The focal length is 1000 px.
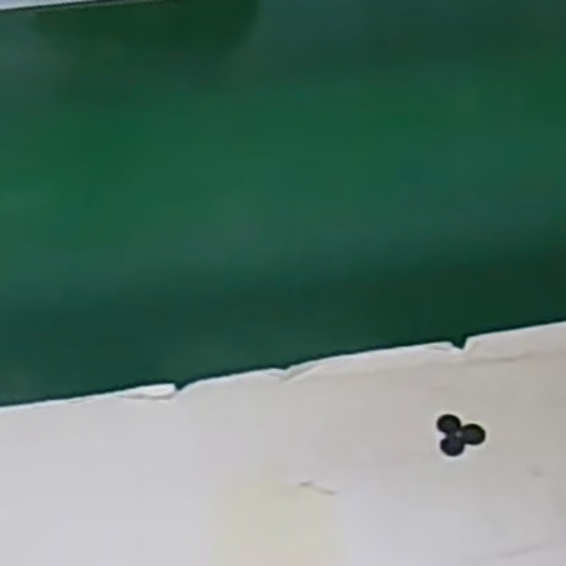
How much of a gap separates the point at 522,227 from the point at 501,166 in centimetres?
8.0

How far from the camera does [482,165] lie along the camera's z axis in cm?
124.7

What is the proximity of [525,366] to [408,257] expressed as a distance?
88.1 cm

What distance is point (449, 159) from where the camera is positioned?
125.1 centimetres

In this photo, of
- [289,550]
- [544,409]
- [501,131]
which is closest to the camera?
[289,550]

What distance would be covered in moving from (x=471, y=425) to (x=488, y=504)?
35mm

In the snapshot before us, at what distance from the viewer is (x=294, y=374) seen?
427 mm

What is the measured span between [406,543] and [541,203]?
0.922 meters

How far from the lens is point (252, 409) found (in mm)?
414

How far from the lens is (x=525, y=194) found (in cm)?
123.7

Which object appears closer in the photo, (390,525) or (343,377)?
(390,525)

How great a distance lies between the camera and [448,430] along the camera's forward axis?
1.333 ft

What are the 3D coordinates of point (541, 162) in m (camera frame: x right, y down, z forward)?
(0.317, -0.148, 1.223)

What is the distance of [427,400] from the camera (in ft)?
1.365

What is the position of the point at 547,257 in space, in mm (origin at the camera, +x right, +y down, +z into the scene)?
(327, -33, 1245)

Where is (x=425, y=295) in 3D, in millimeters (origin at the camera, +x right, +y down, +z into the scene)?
(185, 16, 1308)

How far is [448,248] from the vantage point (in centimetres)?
128.8

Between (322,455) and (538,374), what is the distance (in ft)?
0.320

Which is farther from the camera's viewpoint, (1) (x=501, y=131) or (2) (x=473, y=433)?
(1) (x=501, y=131)

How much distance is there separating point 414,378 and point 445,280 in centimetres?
88.8

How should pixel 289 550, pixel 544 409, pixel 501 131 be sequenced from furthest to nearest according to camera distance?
pixel 501 131 → pixel 544 409 → pixel 289 550

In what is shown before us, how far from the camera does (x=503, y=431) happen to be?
15.97 inches

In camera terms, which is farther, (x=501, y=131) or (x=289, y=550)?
(x=501, y=131)
